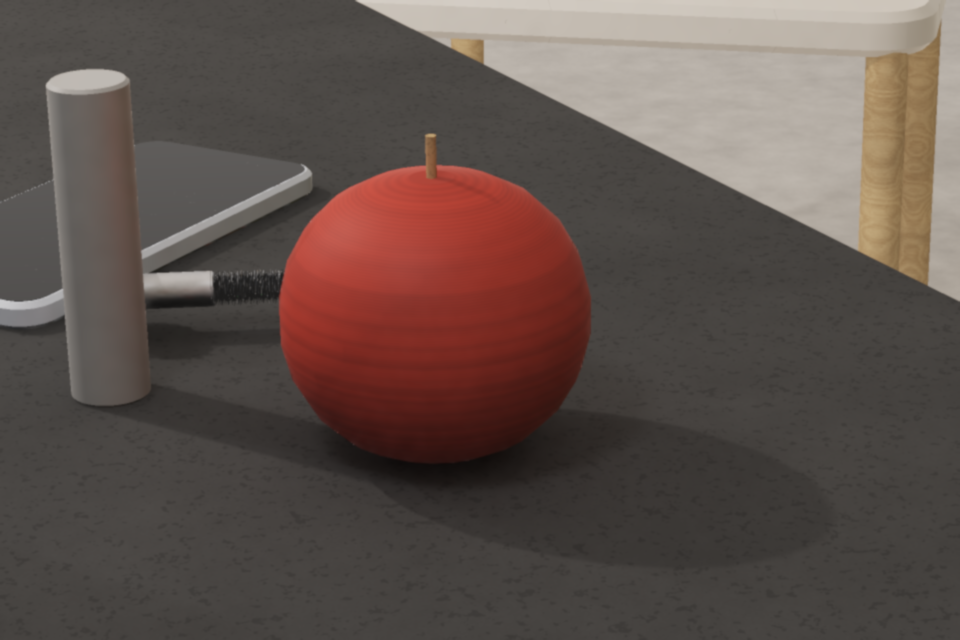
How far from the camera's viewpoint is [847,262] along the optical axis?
726mm

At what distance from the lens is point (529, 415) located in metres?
0.58

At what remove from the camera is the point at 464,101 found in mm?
891

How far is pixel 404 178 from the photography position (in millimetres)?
584

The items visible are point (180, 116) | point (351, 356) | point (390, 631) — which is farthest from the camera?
point (180, 116)

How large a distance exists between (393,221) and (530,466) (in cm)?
7.1

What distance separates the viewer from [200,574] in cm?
54.7

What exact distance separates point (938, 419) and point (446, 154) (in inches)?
10.22

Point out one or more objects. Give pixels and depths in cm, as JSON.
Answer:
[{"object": "phone", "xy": [171, 219], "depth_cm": 74.8}]

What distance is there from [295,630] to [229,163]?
0.995 ft

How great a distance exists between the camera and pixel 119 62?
0.95 metres

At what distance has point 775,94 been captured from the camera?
309.7 cm

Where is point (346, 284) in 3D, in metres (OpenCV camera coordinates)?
(-0.030, -0.008, 0.566)

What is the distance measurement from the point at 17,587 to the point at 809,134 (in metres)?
2.46

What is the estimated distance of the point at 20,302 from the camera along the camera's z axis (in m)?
0.68

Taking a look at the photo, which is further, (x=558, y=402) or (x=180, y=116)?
(x=180, y=116)

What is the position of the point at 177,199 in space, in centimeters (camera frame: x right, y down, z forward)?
(-9.3, -3.7, 76.6)
